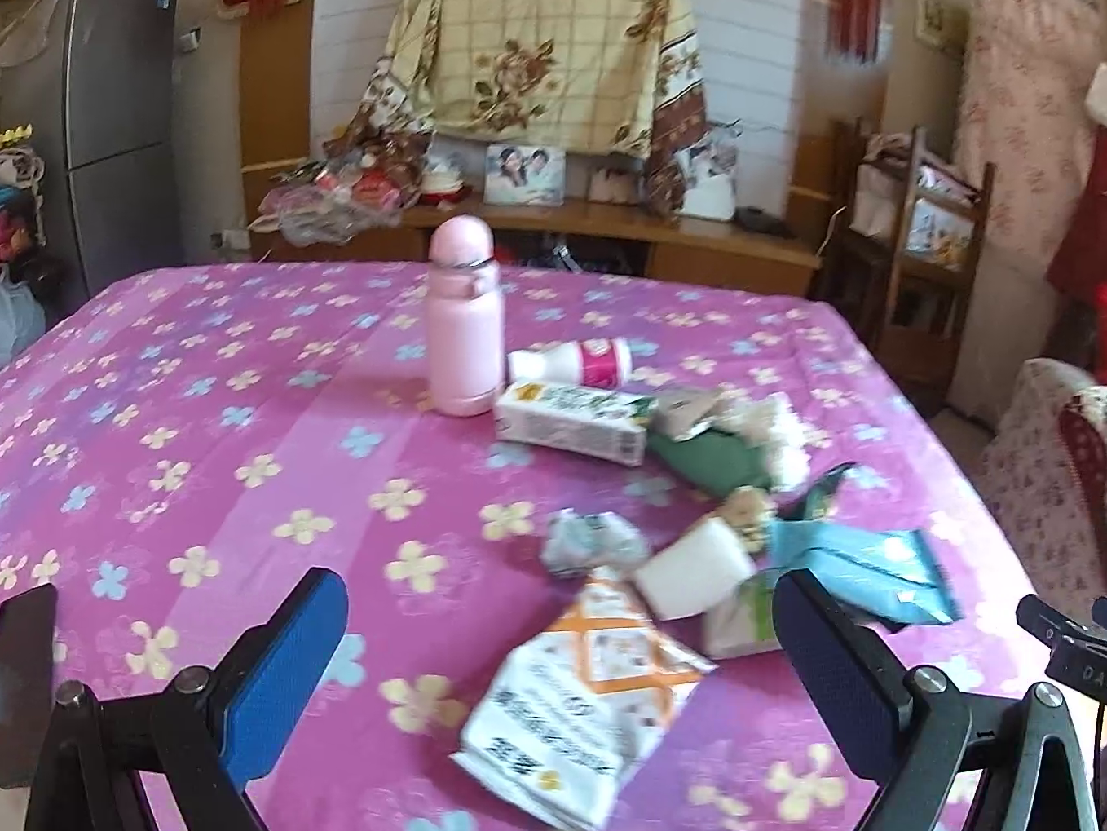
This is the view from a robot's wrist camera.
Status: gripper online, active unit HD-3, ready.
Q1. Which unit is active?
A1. The active unit is HD-3.

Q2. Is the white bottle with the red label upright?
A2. No, lying on its side.

Q3. Tell me how wide the pink flask at [462, 319] is.
A3. about 6.8 cm

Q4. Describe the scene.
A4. A table with a bright flowered cloth holds a bottle, a small carton and a cluster of packets and wrappers, with two blue-padded gripper fingers in the foreground. Behind it is a wooden cabinet with framed photos and plastic bags, below a hanging patterned cloth. A grey fridge-like unit is on the left and a wooden chair is on the right.

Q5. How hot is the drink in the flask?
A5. Can't tell from the photo.

